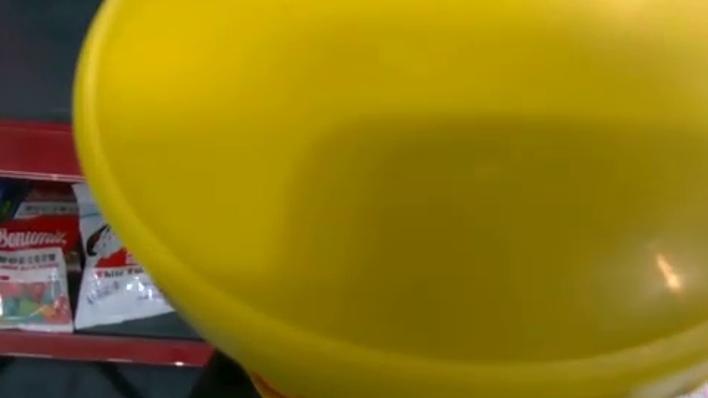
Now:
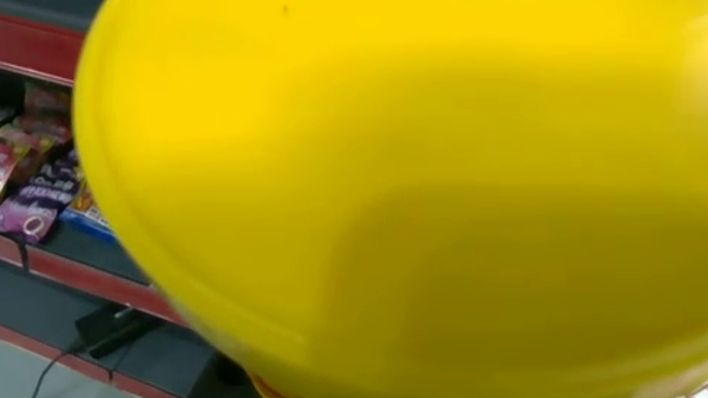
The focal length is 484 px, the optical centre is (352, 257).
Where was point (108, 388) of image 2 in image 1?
out of view
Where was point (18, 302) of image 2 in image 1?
out of view
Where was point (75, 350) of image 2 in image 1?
out of view
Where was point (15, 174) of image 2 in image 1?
out of view
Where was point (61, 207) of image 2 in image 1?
out of view
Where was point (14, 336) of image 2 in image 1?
out of view
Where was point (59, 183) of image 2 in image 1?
out of view
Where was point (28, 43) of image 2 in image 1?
out of view
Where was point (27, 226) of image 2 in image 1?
out of view
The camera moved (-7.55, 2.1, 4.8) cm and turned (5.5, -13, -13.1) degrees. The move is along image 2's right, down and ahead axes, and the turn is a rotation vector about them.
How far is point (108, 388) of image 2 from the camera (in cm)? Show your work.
Match in image 1: out of view, so can't triangulate
Depth by eye ≈ 113.5 cm
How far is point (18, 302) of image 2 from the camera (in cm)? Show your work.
Match in image 1: out of view, so can't triangulate
Depth by eye ≈ 119.8 cm
